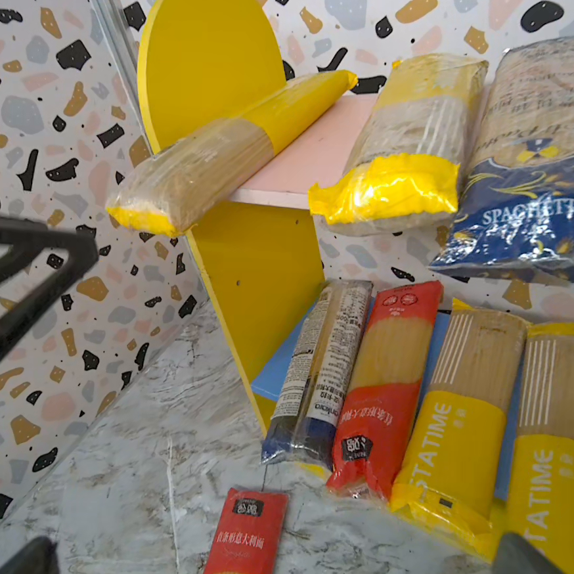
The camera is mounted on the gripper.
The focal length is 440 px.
**Question:** Quick check: is the red pack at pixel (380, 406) more than 0.1 m wide?
**Answer:** No

**Question:** which way would the red pack have to go, left or right, to be in the middle of the frame horizontally?
**Answer:** Left

**Question:** camera fixed. does the yellow PASTATIME bag at pixel (446, 483) move left or right to get centred horizontally?
**Answer:** Left

